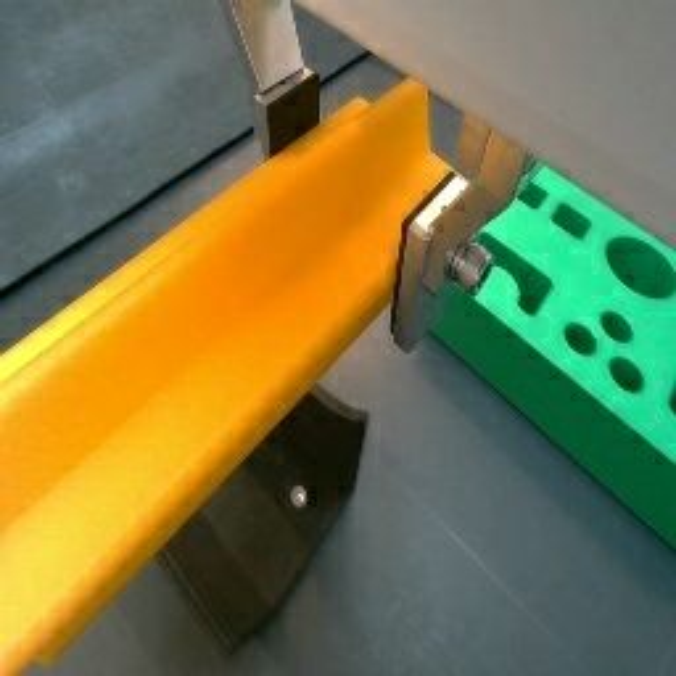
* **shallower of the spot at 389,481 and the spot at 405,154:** the spot at 405,154
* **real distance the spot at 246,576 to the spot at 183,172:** 31cm
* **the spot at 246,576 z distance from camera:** 24cm
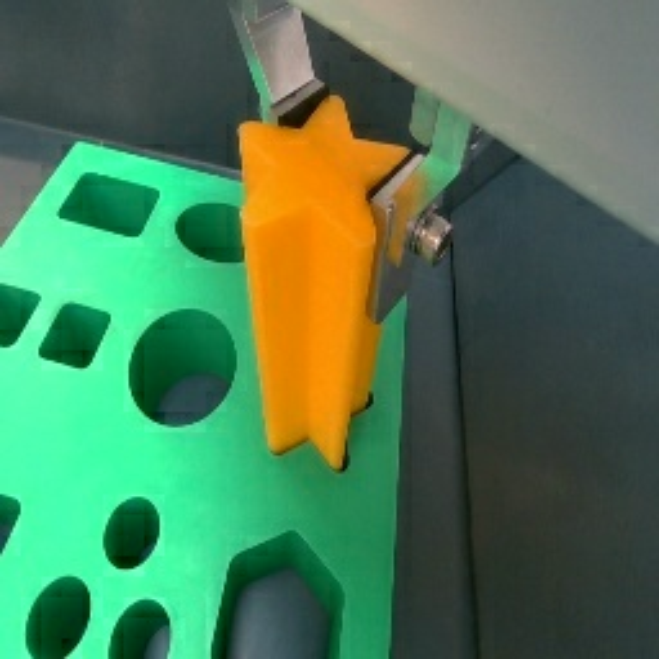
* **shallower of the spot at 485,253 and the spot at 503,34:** the spot at 503,34
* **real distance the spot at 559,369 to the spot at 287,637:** 18cm
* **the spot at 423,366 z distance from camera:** 27cm
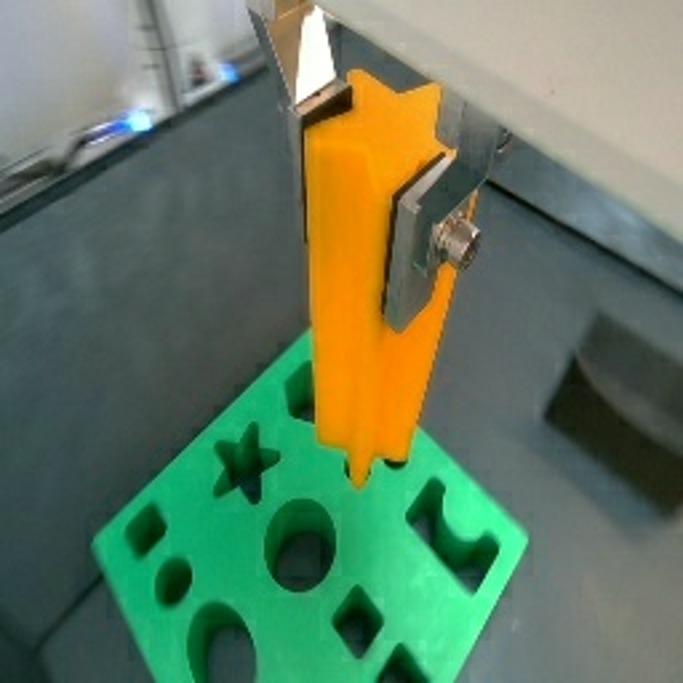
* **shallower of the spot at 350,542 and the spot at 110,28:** the spot at 350,542
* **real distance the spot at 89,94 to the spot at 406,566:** 80cm
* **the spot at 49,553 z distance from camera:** 32cm
